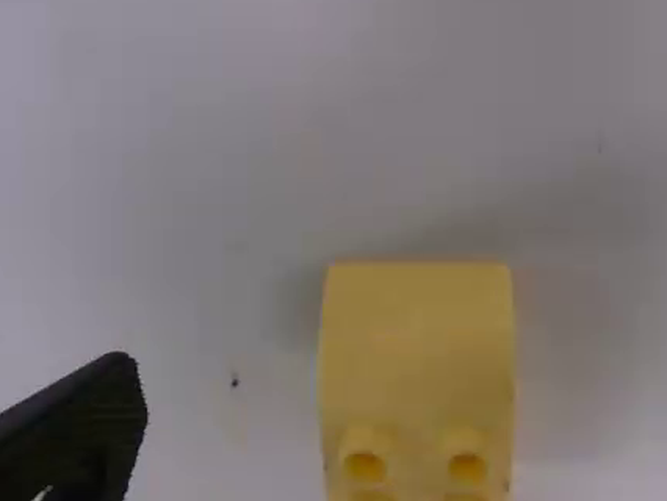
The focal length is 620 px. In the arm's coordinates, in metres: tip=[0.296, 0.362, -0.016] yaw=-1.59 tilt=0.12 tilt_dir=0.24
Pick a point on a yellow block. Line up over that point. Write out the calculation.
Yellow block: at (417, 349)
Where the gripper would land: (429, 385)
Offset right in the picture ≈ -0.001 m
Offset up in the picture ≈ 0.008 m
Picture right, in the arm's axes = (cos(yaw), sin(yaw)) = (cos(-1.59), sin(-1.59)) = (-0.019, -1.000)
Picture up, in the arm's axes = (-sin(yaw), cos(yaw)) = (1.000, -0.019)
Move = offset right × picture right + offset up × picture up = -0.001 × (-0.019, -1.000) + 0.008 × (1.000, -0.019) = (0.008, 0.001) m
New position = tip + move = (0.296, 0.362) + (0.008, 0.001) = (0.304, 0.363) m
Distance to move = √(0.008² + 0.001²) = 0.008 m
Already lined up (within 0.02 m)? 0.008 < 0.02, so yes
